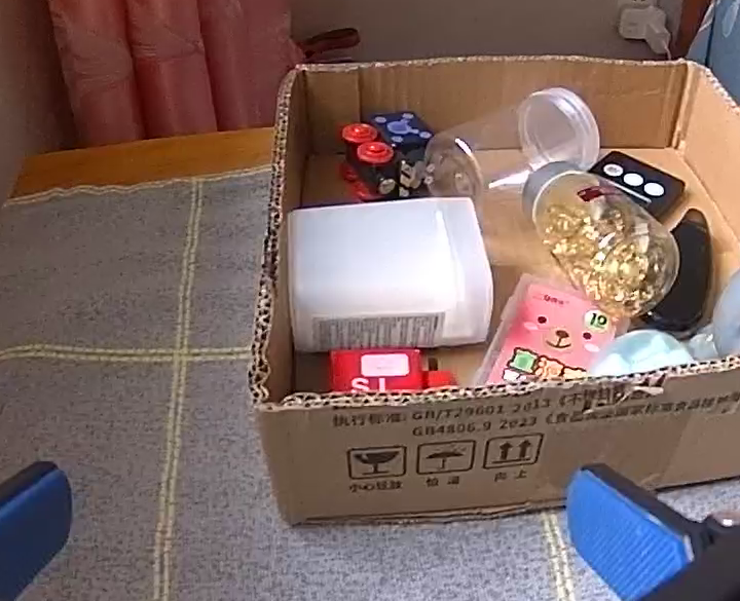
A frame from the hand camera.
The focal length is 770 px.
- depth from camera for the surface at (162, 547)
- 292 millimetres.
- Do you think the surface at (312, 21) or the surface at (414, 575) is closer to the camera?
- The surface at (414, 575).
- I need the actual distance from the surface at (652, 321) to the surface at (414, 575), not the on-screen one.
- 158 millimetres.
- Estimate the distance from the camera to the surface at (482, 581).
- 280 millimetres.
- Please report the distance between the lens and the surface at (337, 80).
- 432 millimetres.
- Let me check the distance from the surface at (162, 547) to the surface at (451, 318).
- 152 millimetres.
